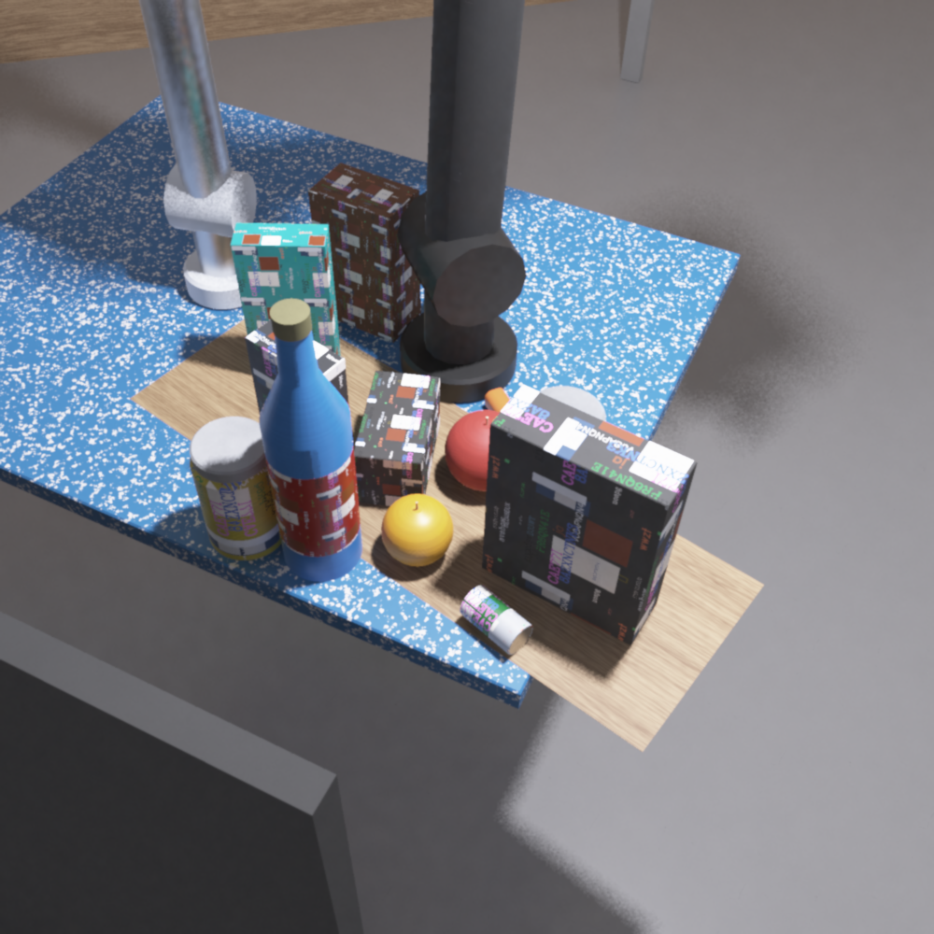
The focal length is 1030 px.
**Question:** Is the camera closer to the box at <367, 249> than to the jar at <234, 488>? Answer yes or no.
**Answer:** no

**Question:** What's the distance to the spot at pixel <391, 297> from the camera position in mm? Leave out the unit.
**Answer:** 1150

**Question:** How much farther into the scene does the spot at pixel <228, 36> lie than the spot at pixel <474, 908> in mm? Leave out the unit.
**Answer:** 1701

**Question:** Of the two, the spot at pixel <169, 215> and the spot at pixel <324, 478>, which one is farther back?
**Answer:** spot at pixel <169, 215>

